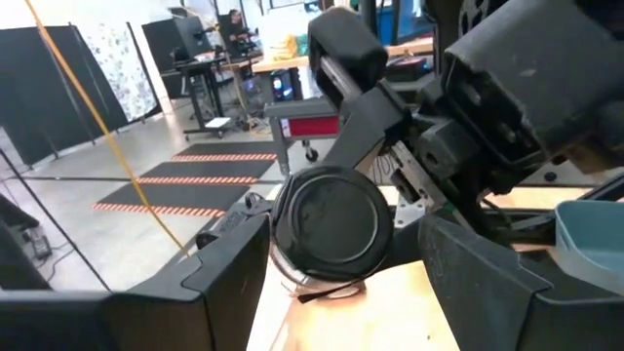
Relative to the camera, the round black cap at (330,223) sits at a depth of 10.5 centimetres.
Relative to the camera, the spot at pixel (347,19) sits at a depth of 15.4 centimetres.
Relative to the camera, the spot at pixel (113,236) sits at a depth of 234.2 centimetres.
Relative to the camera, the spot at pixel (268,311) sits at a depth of 37.5 centimetres.
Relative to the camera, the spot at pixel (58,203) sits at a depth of 302.5 centimetres.
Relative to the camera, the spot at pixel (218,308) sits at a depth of 6.6 centimetres.
